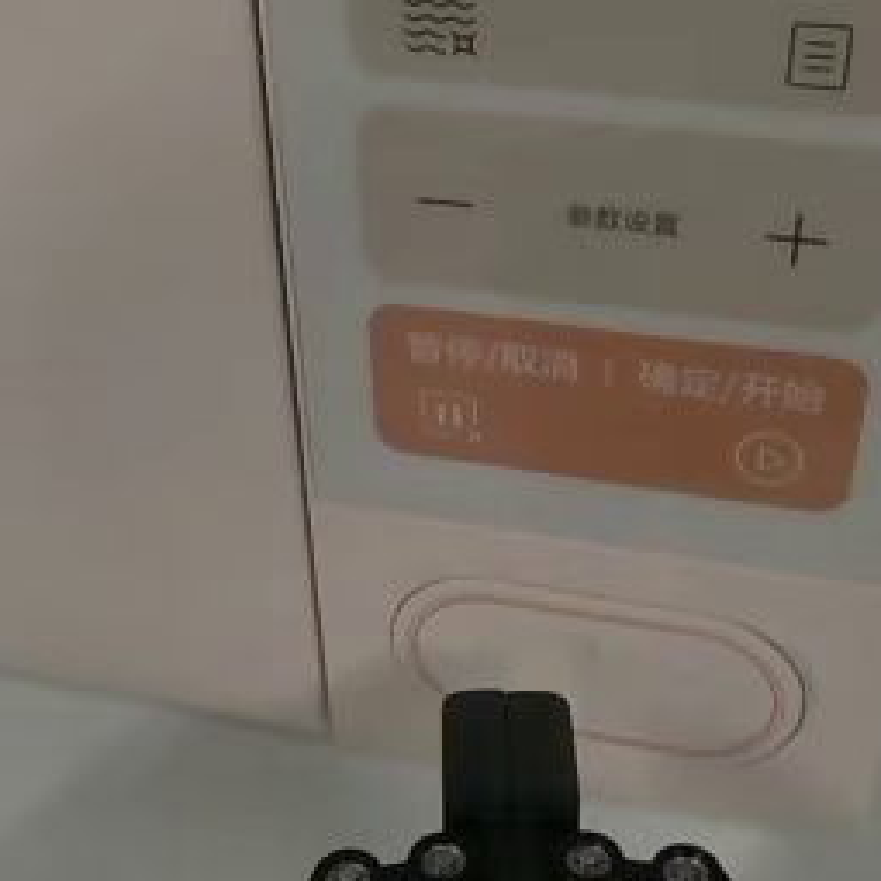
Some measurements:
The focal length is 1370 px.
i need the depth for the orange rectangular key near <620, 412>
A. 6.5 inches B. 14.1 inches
A
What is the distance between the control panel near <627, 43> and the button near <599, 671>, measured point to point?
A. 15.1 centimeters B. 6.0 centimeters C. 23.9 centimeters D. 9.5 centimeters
D
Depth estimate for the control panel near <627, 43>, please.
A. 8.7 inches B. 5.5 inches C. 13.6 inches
B
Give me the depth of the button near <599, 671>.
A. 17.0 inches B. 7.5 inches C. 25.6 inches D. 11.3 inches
B
